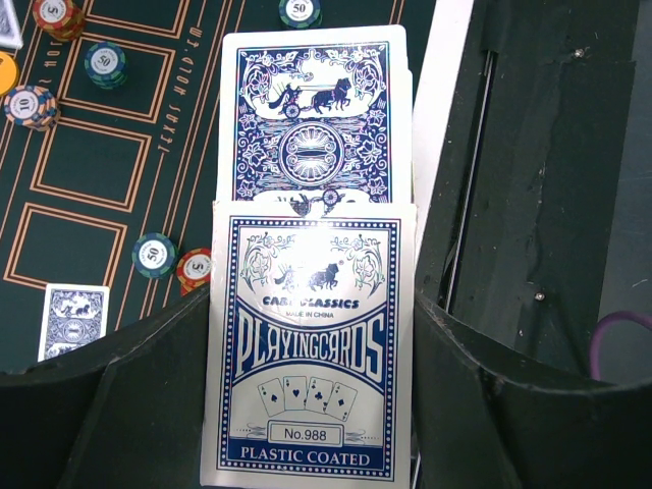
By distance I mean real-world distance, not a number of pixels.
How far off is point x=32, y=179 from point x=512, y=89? 48.6 centimeters
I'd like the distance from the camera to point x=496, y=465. 6.6 centimeters
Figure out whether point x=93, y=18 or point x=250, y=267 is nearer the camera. point x=250, y=267
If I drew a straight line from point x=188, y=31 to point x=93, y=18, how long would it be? 10.2 centimeters
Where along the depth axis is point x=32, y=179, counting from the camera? 39.5 centimeters
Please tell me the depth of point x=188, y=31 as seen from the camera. 40.4 centimeters
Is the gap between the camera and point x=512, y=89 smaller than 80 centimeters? yes
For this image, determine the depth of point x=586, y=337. 36.8 centimeters
